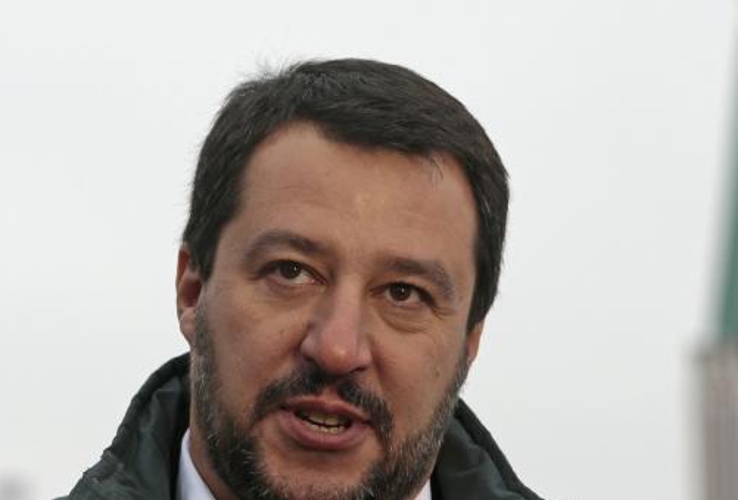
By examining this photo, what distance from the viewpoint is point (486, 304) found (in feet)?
13.1

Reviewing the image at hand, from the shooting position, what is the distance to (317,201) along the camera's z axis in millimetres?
3818

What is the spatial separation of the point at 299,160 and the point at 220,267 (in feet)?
0.46

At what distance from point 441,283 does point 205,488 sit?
0.33 m

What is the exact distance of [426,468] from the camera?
3.83 meters

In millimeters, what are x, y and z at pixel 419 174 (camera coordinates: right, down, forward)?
(51, -77, 3846)

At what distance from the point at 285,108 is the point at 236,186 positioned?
0.09m

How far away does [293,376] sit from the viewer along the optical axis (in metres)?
3.76

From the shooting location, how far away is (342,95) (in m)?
3.87

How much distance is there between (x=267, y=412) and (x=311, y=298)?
12 centimetres

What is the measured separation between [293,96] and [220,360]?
285 mm

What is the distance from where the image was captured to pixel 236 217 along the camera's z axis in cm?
388

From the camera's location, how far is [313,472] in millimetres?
3785

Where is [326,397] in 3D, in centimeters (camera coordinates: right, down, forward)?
(-4, 15, 375)

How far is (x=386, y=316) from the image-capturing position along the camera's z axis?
3811 millimetres

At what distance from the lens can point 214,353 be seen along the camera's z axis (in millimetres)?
3865

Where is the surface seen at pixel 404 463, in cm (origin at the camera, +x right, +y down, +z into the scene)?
(4, 21, 380)

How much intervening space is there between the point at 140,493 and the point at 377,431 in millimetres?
254
